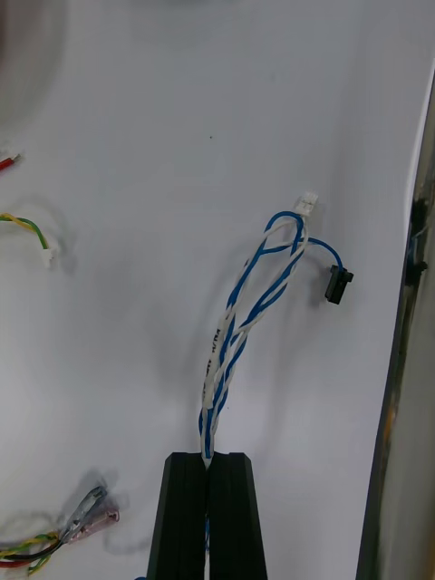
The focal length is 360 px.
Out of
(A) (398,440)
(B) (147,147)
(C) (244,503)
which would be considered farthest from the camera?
(A) (398,440)

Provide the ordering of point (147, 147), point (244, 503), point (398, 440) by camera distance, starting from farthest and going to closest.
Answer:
point (398, 440) → point (147, 147) → point (244, 503)

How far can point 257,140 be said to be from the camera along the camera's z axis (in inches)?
4.23

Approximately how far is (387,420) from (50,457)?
4.88 inches

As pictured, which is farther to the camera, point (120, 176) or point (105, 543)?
point (105, 543)

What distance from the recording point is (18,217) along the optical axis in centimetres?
11.2

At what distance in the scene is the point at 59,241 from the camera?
0.114m

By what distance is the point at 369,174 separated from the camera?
10.9 cm

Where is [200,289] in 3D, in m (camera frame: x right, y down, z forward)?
(-0.003, 0.000, 0.117)

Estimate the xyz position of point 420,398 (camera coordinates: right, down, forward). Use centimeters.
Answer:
(7.5, 3.9, 12.6)

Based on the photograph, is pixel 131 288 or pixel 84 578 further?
pixel 84 578

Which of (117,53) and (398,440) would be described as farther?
(398,440)

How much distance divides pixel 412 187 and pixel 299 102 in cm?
4.3

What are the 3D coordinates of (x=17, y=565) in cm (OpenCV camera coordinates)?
(-7.6, 10.8, 13.9)

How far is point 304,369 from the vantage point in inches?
4.85

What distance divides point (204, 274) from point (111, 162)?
0.045m

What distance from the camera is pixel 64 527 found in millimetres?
138

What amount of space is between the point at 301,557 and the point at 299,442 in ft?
0.173

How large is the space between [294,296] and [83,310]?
7.0 cm

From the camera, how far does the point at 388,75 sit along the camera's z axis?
10.3 centimetres

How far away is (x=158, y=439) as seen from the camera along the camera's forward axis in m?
0.130

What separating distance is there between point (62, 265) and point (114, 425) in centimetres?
6.0

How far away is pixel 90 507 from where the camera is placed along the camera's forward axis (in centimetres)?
13.6
